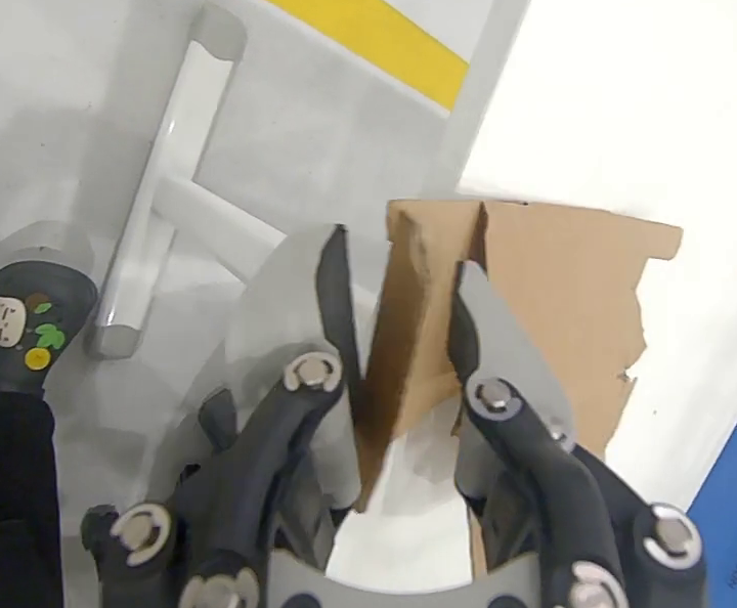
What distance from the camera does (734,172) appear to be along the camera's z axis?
0.32 metres

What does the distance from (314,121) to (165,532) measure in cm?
77.4

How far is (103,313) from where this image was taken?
0.68m

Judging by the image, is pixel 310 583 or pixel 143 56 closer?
pixel 310 583

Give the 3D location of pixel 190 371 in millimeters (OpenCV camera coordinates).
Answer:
(-278, 105, 798)

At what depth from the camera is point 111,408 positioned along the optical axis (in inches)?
29.31

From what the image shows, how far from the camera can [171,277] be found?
72.6cm

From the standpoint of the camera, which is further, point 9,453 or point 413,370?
point 9,453

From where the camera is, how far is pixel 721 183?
30.9cm

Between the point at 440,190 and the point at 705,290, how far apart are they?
1.116 ft

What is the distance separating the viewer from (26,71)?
0.55 metres

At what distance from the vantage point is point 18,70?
0.54 meters

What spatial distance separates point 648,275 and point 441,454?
19.3cm

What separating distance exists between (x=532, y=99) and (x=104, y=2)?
2.007 ft

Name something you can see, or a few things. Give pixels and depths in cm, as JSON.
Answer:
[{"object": "carton", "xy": [419, 338], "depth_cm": 13.2}]

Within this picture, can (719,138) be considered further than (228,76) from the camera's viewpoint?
No

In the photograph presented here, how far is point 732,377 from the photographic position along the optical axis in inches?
25.19

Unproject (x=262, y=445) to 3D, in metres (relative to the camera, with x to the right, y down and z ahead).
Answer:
(-0.017, 0.023, 0.082)
